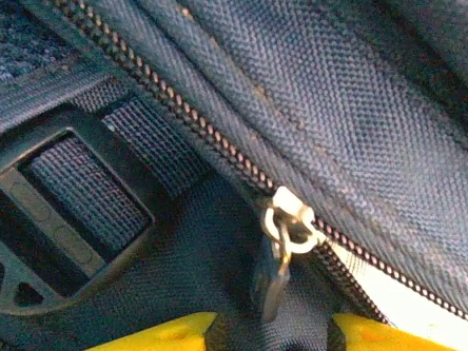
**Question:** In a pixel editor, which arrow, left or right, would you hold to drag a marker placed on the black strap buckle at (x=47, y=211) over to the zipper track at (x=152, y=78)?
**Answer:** Right

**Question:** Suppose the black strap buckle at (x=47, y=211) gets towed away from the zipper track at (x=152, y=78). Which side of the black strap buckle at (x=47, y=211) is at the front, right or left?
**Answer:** Left

